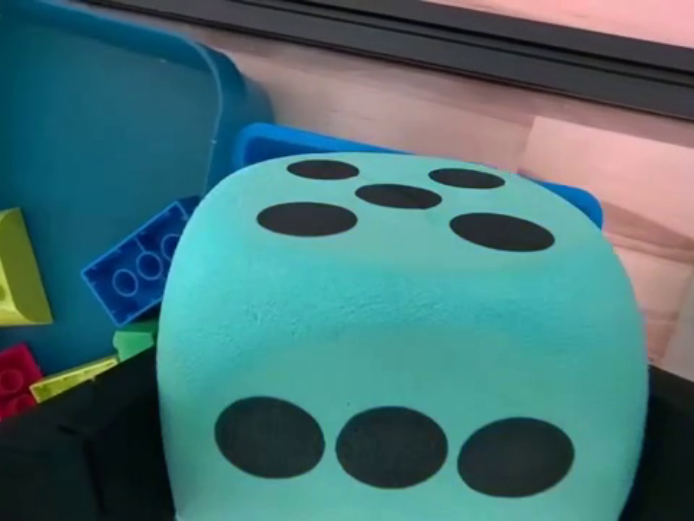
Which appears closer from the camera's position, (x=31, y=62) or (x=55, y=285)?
(x=31, y=62)

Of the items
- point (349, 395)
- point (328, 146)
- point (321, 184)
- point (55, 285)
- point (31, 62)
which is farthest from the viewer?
point (55, 285)

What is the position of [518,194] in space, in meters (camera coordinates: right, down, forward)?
(0.034, -0.013, 0.094)

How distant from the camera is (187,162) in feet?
0.700

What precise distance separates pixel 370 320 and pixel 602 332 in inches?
1.28

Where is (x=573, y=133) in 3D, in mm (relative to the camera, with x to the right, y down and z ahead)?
(86, -48, 179)

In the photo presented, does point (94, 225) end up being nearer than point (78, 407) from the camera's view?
No

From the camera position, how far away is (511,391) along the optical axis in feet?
0.210

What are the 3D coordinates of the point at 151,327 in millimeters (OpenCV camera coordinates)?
(-89, 31, 211)

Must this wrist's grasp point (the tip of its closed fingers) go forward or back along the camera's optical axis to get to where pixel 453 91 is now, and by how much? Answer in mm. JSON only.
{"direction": "forward", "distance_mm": 76}

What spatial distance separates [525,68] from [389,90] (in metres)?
0.052

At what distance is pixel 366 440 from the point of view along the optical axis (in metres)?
0.066

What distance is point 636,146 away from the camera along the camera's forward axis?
176mm

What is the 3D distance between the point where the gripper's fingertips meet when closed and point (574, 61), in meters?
0.121

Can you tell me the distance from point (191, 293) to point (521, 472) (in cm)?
5.4

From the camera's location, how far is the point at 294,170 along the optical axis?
10.0 centimetres

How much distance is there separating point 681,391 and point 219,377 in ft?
0.231

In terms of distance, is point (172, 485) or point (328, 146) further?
point (328, 146)

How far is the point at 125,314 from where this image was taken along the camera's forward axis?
0.218 m

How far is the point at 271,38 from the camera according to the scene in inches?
7.48

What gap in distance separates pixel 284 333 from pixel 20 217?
243 mm

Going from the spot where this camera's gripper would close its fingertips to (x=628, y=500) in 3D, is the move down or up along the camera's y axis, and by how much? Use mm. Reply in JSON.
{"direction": "down", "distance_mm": 20}

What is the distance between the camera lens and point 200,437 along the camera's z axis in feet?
0.222

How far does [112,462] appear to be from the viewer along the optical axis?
6.3 cm

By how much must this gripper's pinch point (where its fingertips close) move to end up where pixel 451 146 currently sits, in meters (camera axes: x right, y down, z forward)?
(0.034, -0.065, 0.081)

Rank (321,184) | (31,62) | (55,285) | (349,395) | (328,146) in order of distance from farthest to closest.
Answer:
(55,285) > (31,62) > (328,146) > (321,184) > (349,395)

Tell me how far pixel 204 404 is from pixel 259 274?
0.067ft
